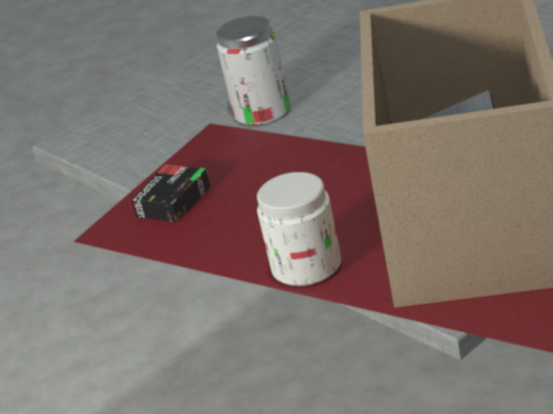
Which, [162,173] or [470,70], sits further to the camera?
[162,173]

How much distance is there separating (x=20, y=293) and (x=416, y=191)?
6.033 feet

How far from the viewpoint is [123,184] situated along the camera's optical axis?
5.682ft

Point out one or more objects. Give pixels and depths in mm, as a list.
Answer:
- box [170,193]: 1624 mm

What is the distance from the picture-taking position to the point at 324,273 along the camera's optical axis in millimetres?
1440

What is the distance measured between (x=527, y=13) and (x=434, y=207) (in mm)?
274

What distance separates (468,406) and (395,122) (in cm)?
93.1

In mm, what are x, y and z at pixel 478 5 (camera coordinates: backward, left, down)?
(-1496, -238, -238)

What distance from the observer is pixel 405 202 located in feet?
4.30

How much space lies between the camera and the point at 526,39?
1.47 meters

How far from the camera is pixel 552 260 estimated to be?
1340 mm

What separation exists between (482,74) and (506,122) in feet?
0.99

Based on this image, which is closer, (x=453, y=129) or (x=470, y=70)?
(x=453, y=129)

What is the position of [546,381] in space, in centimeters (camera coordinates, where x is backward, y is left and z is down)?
(-237.4, -50.5, 32.7)

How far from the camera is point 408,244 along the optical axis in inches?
52.67

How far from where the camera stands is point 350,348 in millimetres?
2568

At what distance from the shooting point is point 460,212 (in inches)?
51.71

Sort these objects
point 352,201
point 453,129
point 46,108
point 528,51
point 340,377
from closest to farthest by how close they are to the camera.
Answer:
point 453,129
point 528,51
point 352,201
point 340,377
point 46,108
